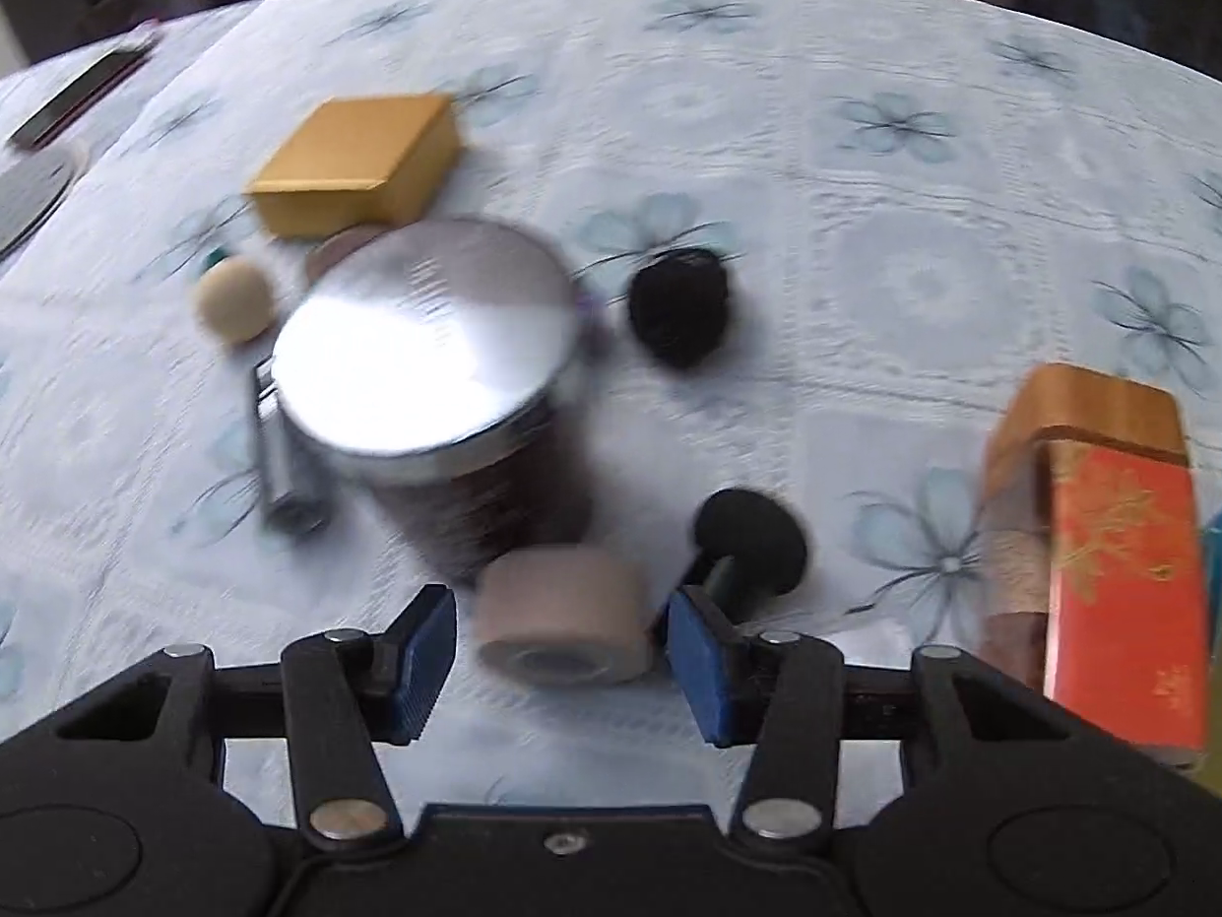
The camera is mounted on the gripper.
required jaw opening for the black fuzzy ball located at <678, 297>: 3.8 cm
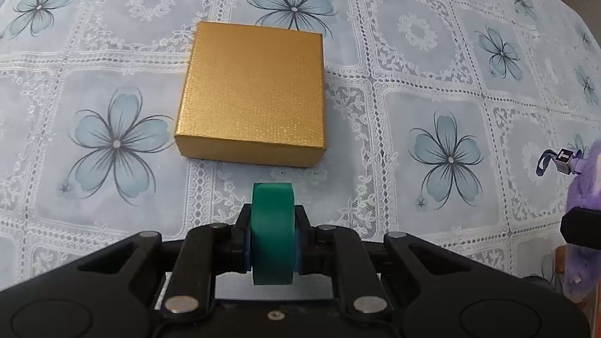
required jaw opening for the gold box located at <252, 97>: 8.2 cm
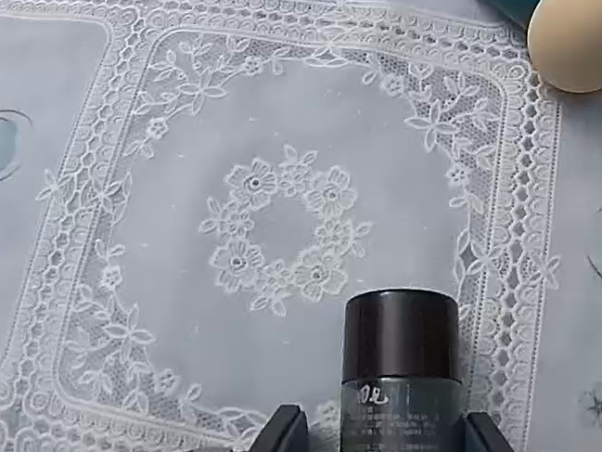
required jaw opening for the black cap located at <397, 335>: 2.5 cm
